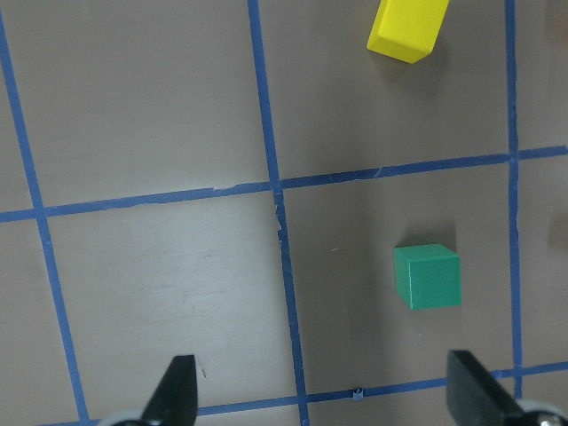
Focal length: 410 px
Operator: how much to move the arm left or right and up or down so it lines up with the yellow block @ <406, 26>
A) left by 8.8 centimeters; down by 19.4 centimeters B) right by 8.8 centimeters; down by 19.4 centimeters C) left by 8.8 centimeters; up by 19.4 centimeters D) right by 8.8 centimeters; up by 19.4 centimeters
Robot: D)
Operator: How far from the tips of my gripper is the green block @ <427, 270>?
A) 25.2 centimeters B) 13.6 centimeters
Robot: A)
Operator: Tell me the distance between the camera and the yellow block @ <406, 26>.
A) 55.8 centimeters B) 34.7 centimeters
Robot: B)
